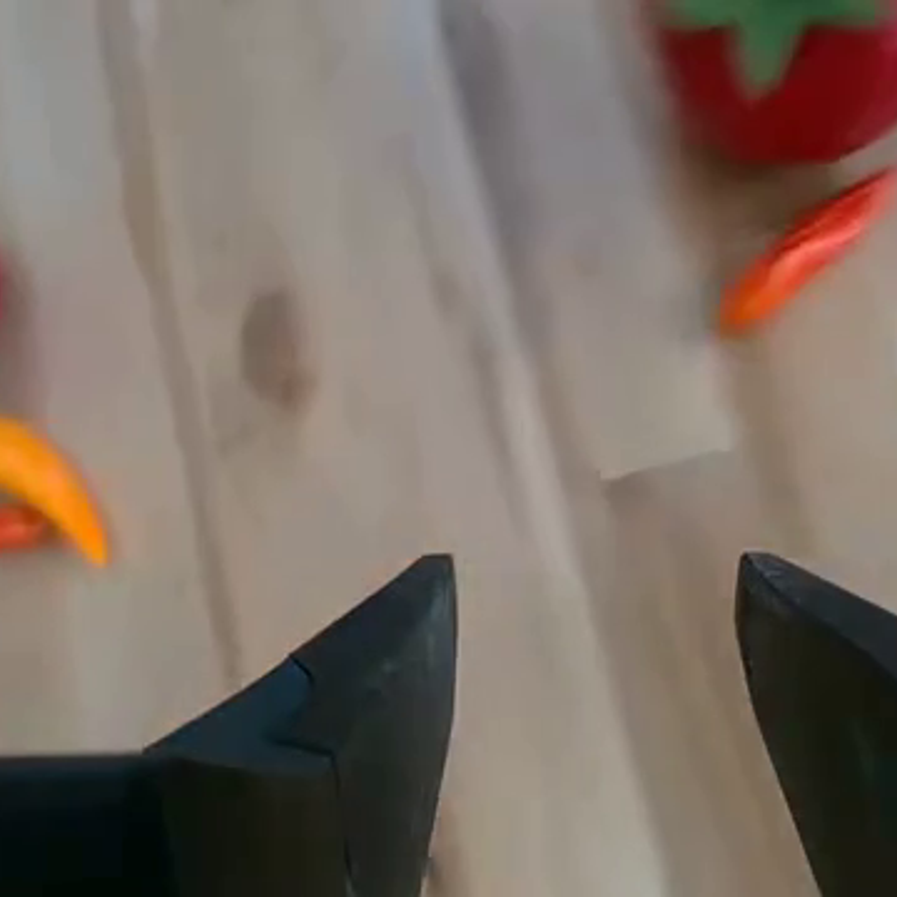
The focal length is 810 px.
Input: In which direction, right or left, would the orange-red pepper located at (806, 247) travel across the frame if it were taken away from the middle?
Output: right
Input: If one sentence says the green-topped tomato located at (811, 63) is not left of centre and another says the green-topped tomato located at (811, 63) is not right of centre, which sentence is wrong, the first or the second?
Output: the second
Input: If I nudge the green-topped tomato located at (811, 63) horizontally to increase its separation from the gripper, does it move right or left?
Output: right
